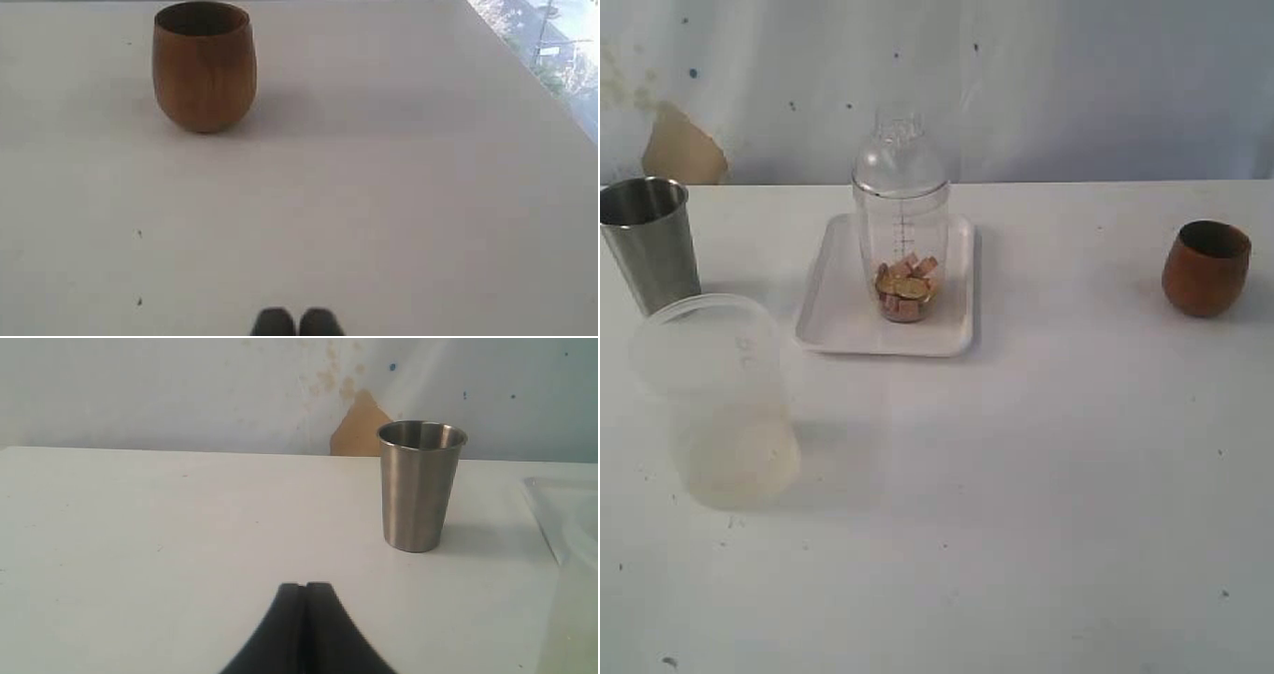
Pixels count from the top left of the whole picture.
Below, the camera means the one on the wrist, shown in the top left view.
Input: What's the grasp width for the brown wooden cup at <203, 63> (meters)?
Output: Approximately 0.074m.
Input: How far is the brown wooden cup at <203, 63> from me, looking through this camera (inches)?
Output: Approximately 17.5in.
